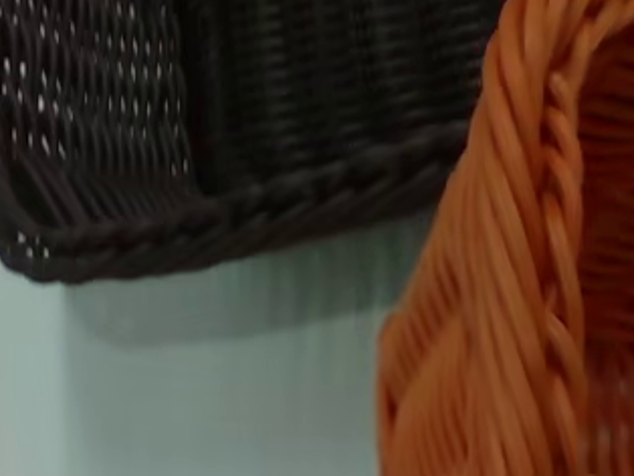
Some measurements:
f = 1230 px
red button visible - No
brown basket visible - Yes
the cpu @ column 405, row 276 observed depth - Cpu not visible
